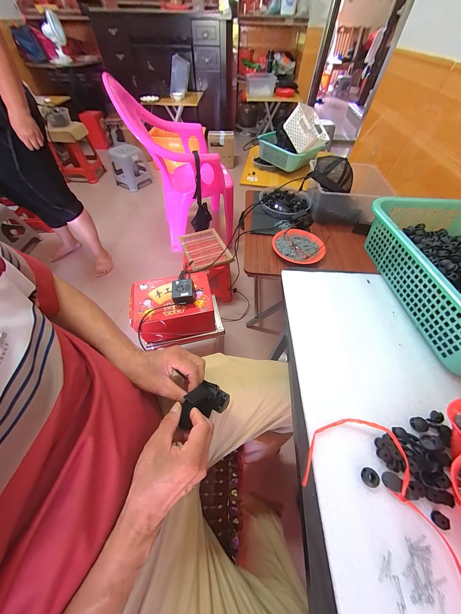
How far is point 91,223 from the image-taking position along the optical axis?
4.154 feet

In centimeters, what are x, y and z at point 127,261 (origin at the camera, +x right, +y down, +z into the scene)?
(-76.8, -34.0, 153.6)

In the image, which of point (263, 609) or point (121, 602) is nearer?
point (121, 602)

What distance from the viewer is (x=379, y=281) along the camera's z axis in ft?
1.381

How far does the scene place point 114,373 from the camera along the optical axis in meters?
0.311

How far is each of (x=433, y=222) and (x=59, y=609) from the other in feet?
2.755

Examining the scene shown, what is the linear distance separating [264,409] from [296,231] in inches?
27.86

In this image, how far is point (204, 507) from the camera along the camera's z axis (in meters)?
0.409

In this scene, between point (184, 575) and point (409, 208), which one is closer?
point (184, 575)

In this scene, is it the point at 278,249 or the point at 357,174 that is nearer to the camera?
the point at 278,249

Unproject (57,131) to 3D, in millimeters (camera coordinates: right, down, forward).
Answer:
(-1379, -1401, 1645)

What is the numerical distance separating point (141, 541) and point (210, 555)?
0.588ft

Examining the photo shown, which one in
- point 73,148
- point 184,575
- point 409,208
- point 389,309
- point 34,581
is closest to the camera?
point 34,581

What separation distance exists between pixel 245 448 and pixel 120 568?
0.471 metres

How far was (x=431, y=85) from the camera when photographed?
100.1 cm

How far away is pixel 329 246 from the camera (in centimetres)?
81.2

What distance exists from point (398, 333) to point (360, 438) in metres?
0.195

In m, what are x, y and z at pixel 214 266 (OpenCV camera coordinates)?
(-0.086, -0.219, 1.104)

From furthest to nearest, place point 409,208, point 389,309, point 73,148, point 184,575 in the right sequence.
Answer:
point 73,148, point 409,208, point 389,309, point 184,575

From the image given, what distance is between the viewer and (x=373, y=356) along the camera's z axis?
335 millimetres

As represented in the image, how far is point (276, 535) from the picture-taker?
0.507 m

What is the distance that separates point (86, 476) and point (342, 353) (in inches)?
14.74

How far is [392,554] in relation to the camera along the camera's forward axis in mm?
208
